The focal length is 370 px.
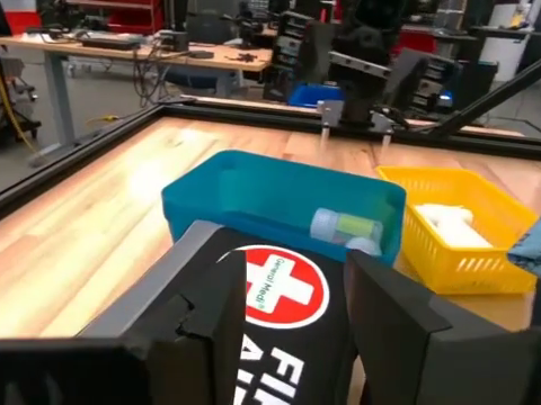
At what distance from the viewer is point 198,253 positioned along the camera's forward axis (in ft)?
0.713

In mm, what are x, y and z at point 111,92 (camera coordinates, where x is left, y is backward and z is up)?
(1707, -3839, 1175)

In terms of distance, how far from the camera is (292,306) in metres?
0.189

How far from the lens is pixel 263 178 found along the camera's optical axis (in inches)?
14.77

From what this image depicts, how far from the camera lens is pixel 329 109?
28.79 inches

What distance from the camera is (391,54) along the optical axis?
1.259 ft

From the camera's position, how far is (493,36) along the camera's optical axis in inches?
137.86

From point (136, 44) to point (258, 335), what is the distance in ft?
6.992

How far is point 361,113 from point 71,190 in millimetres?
482

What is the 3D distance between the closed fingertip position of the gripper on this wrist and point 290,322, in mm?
81

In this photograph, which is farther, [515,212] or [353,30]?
[353,30]

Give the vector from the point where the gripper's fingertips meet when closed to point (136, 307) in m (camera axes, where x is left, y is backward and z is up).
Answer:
(0.072, -0.065, -0.031)

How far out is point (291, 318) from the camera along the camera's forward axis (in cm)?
18.3

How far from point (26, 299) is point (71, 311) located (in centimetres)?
3.9

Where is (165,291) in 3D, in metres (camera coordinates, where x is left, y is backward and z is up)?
(0.054, -0.184, -0.046)

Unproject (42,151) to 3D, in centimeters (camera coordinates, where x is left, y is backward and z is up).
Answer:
(159.2, -247.9, 35.8)

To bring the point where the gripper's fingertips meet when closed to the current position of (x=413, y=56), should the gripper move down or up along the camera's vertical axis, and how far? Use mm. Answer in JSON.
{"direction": "up", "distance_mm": 162}

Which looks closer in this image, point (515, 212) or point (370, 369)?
point (370, 369)

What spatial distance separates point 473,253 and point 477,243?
0.056 metres

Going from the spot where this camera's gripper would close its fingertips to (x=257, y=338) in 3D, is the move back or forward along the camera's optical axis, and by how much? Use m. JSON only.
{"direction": "forward", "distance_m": 0.059}

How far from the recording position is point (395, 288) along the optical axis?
0.079 metres

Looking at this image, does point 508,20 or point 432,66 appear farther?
point 508,20

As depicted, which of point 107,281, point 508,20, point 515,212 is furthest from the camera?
point 508,20

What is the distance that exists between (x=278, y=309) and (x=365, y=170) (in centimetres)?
38.4

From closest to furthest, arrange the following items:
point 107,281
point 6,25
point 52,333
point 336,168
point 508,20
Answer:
point 52,333
point 107,281
point 336,168
point 6,25
point 508,20

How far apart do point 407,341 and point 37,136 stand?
3.248m

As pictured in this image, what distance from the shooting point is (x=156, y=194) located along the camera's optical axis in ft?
1.382
